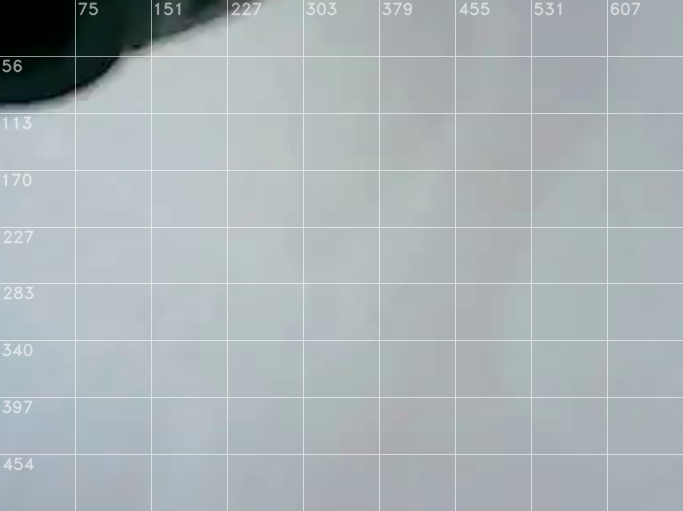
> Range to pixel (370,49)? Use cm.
~19.8 centimetres
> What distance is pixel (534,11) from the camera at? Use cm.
~19.5 centimetres
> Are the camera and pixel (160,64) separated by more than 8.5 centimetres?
yes
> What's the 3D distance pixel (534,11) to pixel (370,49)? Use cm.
~4.1 centimetres
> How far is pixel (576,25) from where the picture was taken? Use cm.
~19.6 centimetres
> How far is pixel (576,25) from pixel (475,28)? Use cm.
~2.5 centimetres
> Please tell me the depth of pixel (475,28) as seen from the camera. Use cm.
~19.6 centimetres
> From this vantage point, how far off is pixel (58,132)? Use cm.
~20.7 centimetres
